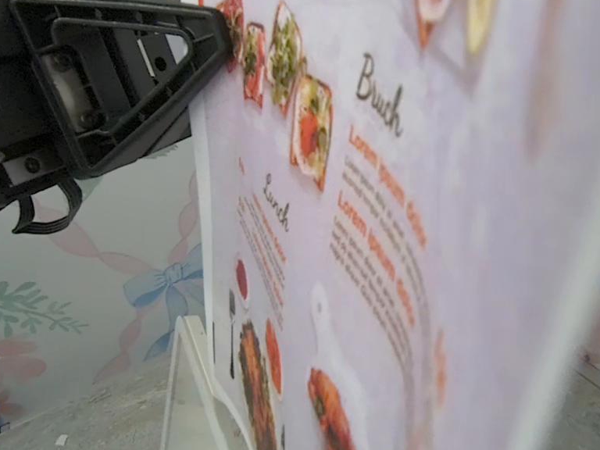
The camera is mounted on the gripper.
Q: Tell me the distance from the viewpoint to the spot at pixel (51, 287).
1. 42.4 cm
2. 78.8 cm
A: 2
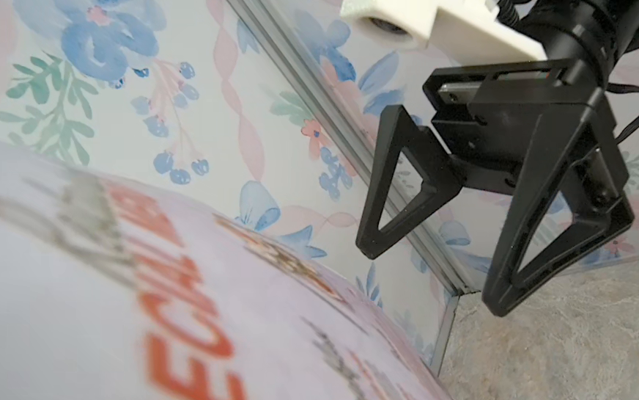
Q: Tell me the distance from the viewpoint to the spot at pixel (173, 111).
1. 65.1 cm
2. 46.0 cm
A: 1
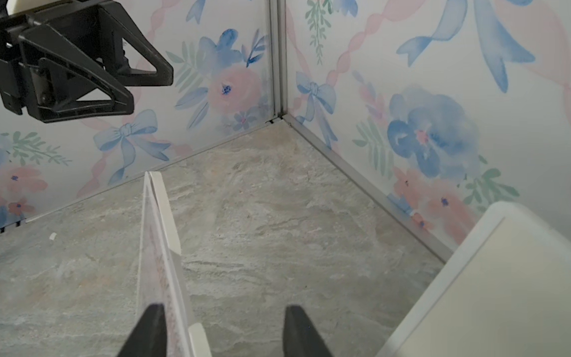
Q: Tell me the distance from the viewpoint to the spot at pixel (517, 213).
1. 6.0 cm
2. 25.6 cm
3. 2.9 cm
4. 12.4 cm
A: 2
